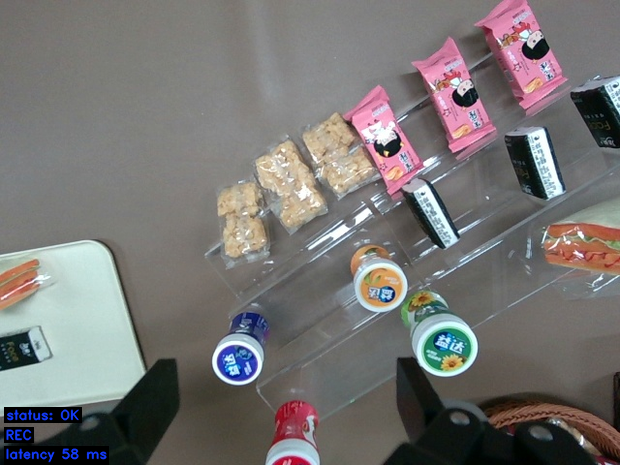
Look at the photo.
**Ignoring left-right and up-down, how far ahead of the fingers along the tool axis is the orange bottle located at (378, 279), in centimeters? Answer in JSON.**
{"value_cm": 23.0}

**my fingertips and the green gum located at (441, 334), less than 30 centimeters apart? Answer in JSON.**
{"value": true}

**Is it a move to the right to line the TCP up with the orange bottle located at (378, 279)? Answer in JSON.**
{"value": true}

